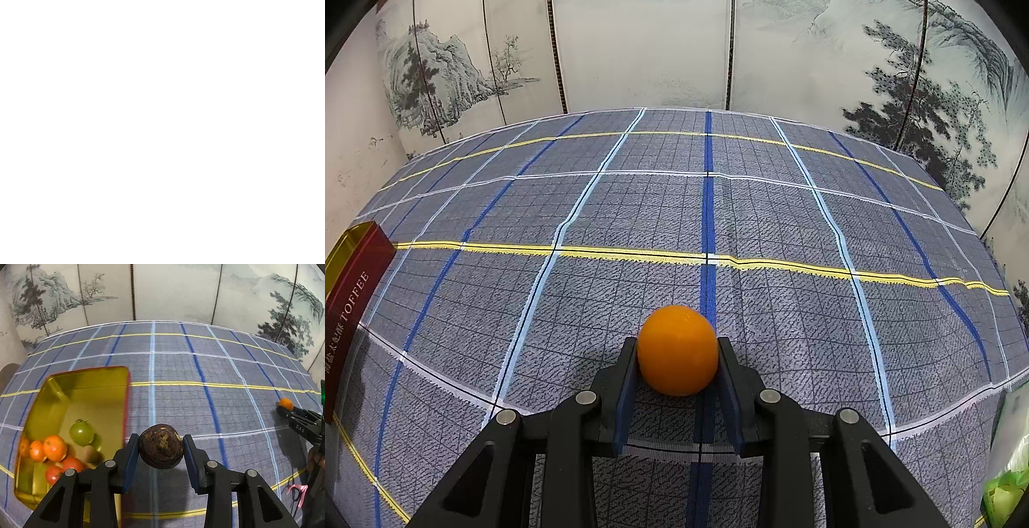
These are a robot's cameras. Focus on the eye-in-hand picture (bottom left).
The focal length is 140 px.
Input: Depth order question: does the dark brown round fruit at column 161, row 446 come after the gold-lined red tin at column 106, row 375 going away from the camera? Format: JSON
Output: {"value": false}
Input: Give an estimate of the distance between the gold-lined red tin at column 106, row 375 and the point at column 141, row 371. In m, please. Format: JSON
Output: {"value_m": 0.079}
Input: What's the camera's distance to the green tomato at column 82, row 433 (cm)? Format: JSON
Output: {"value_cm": 15.6}
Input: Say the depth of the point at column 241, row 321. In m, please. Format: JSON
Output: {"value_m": 0.690}
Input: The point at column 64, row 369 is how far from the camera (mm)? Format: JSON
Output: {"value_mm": 288}
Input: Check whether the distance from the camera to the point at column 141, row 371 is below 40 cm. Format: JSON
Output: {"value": true}
